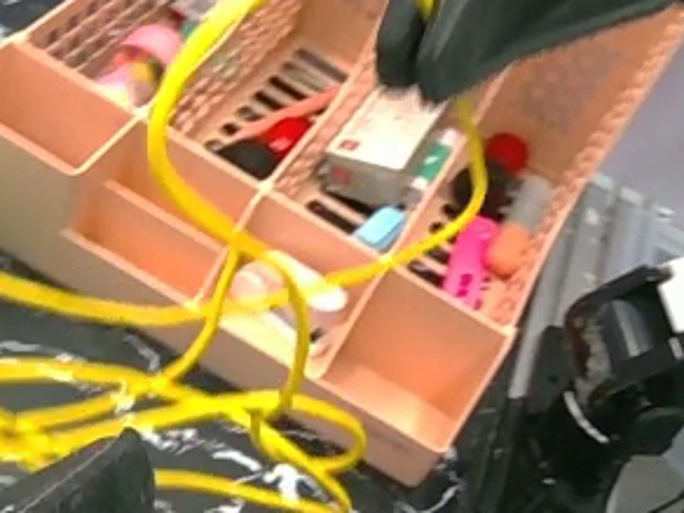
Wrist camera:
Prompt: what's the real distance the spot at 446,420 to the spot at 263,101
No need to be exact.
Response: 0.28 m

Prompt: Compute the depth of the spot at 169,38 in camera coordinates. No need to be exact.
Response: 0.71 m

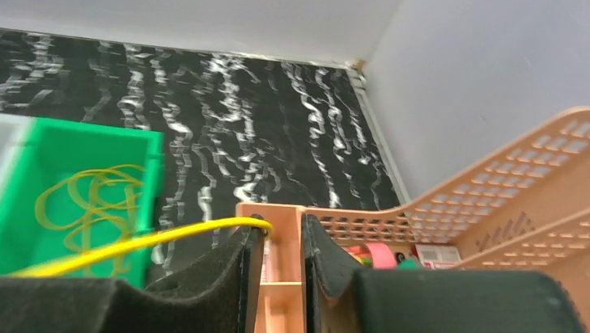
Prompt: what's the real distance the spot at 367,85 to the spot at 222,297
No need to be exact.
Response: 0.66 m

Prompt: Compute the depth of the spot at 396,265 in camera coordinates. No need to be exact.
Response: 0.41 m

